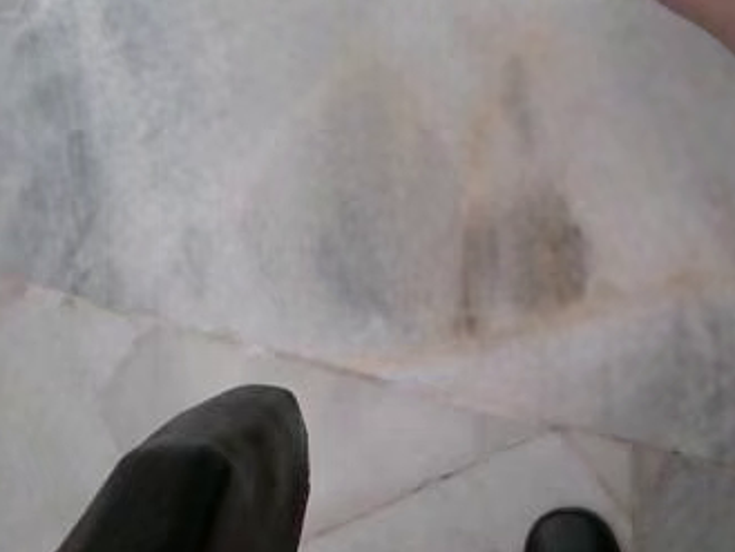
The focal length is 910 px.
**Question:** I'd like to know which is nearer the camera: the surface at column 97, row 168 or the surface at column 463, row 427.
**Answer:** surface at column 463, row 427

**Question:** I'm trying to figure out if the surface at column 619, row 434 or the surface at column 36, row 517 is closer to the camera. Which?
**Answer:** surface at column 619, row 434

**Question:** How far is the surface at column 671, row 88 from me, looking through this camera? Give it in inches. Roughly is fine.
**Answer:** 26

**Question:** Find the real distance, not the image one, between the surface at column 619, row 56 and the surface at column 463, row 427. Give it in inches. Roughly is fine.
**Answer:** 12

**Question:** Estimate the distance from the camera to the surface at column 619, row 56. Give it in inches. Roughly is fine.
**Answer:** 26

